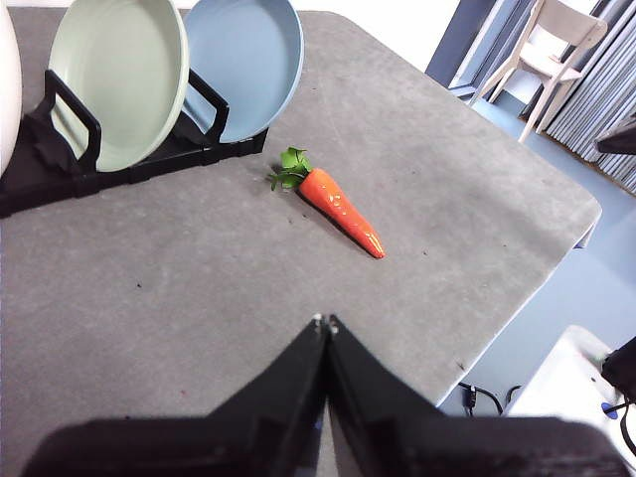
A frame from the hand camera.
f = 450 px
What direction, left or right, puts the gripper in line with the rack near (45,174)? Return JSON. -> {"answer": "left"}
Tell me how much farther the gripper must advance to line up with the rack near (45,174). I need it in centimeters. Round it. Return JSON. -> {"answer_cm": 33}
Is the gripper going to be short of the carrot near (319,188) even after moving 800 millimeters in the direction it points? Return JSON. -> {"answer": false}
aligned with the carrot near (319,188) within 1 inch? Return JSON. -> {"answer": false}
